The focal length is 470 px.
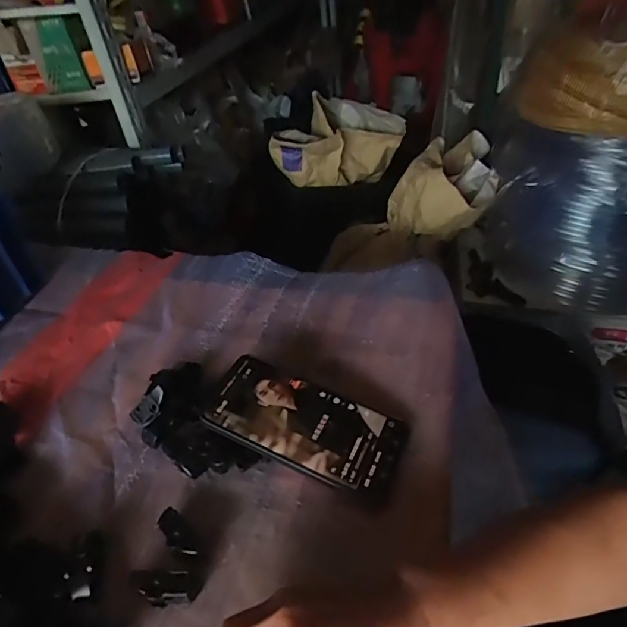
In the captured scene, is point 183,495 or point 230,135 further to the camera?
point 230,135

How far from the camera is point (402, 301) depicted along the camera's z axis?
519mm

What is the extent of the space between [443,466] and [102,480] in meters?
0.280

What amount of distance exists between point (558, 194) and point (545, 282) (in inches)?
6.34

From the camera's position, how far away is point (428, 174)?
768mm

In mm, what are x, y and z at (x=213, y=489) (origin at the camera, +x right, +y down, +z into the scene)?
(-80, 142, 376)

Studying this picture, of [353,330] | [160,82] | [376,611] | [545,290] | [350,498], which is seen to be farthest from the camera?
[160,82]

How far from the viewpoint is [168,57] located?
1015mm

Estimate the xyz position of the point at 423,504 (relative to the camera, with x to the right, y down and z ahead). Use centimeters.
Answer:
(7.9, 13.7, 33.5)

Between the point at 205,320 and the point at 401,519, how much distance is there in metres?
0.306

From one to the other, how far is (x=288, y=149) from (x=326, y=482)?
888mm

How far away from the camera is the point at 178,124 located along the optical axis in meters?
1.142

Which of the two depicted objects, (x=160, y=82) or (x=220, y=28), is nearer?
(x=160, y=82)

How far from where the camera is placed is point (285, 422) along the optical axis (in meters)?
0.383

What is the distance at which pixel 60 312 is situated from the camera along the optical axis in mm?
565

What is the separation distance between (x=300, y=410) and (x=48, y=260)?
458 millimetres

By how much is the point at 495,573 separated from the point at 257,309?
13.77 inches

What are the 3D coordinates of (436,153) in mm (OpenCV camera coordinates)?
(224, -291, 847)

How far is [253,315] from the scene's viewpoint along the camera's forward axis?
1.740ft

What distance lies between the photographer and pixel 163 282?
0.589 m

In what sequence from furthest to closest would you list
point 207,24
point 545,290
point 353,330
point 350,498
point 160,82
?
1. point 207,24
2. point 160,82
3. point 545,290
4. point 353,330
5. point 350,498

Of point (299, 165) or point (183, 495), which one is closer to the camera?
point (183, 495)

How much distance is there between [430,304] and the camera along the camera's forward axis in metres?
0.508
